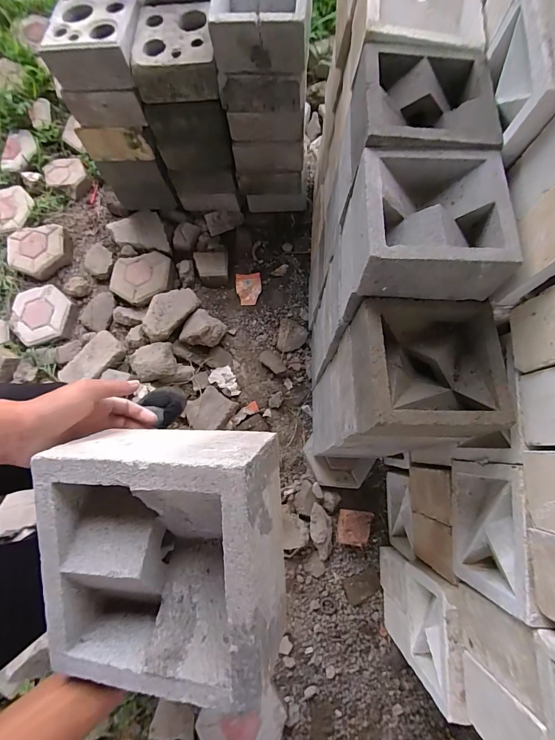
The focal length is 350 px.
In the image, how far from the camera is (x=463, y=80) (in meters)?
0.604

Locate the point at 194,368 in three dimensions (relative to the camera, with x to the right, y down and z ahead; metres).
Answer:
(-0.277, -0.006, 1.166)

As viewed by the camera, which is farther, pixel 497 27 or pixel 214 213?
pixel 214 213

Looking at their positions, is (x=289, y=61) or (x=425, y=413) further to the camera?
(x=289, y=61)

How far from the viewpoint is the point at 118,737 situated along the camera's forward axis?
0.922 metres

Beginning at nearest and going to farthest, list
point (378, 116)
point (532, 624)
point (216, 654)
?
1. point (216, 654)
2. point (532, 624)
3. point (378, 116)

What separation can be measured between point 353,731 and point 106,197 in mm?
1798

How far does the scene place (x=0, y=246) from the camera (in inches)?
48.38

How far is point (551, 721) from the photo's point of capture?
1.374 ft

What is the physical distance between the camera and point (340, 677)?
0.934 m

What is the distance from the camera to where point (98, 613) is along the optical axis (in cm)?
35.1

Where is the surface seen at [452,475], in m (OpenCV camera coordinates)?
(0.331, 0.200, 0.668)

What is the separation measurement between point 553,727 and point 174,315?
3.714 ft

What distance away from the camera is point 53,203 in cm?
129.5

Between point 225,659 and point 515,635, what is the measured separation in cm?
43.8

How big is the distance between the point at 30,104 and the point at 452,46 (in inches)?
59.55

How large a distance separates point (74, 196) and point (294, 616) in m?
1.585

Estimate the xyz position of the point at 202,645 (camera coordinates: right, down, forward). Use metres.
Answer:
(-0.063, 0.231, 0.295)

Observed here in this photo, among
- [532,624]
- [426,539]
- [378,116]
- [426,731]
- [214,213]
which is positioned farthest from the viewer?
[214,213]

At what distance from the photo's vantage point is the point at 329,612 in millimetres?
975

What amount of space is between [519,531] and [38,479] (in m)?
0.585

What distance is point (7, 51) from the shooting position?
1.387m

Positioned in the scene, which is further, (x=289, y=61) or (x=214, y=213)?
(x=214, y=213)
